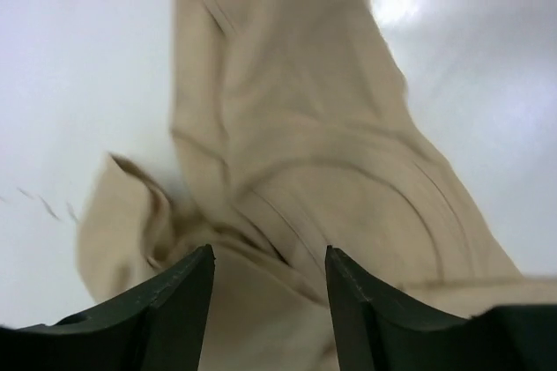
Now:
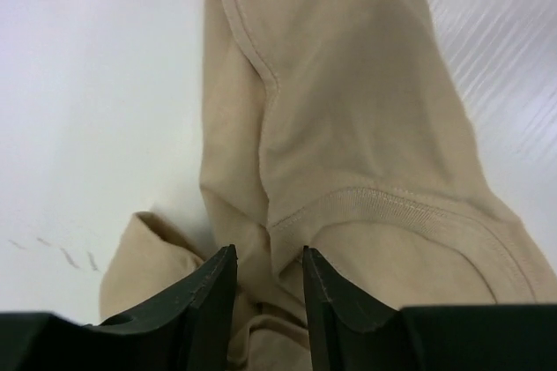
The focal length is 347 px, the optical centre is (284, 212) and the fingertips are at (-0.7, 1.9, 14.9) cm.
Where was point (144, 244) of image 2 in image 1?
[118, 192]
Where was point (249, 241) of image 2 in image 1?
[212, 176]
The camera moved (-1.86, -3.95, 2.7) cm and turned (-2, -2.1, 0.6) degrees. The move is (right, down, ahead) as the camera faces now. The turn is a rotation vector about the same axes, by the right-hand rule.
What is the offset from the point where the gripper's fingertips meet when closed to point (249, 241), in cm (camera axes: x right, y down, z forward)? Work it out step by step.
Same point in image 1: (212, 176)
Lens distortion: small
Without the rotation = (212, 176) rotated by (2, 2.1, -0.6) degrees = (224, 165)
Disparity in y = 165 − 241 = -76 px
Pixels from centre = 165 − 212 = -47 px
Depth = (focal length × move down − pixels from centre × move ahead) / disparity = (347 × (-3.95) − (-47) × 2.7) / (-76) = (-1370.65 − (-126.9)) / (-76) = -1243.75 / (-76) = 16.4 cm
Right of the camera = (x − centre x) × depth / focal length = (249 − 284) × 16.4 / 347 = -1.7 cm
Down from the camera = (y − centre y) × depth / focal length = (241 − 212) × 16.4 / 347 = 1.4 cm
Offset = (right, down, depth) − fingertips = (-1.7, 1.4, 16.4) − (-0.7, 1.9, 14.9) = (-1.0, -0.5, 1.5) cm
Between the fingers? maybe
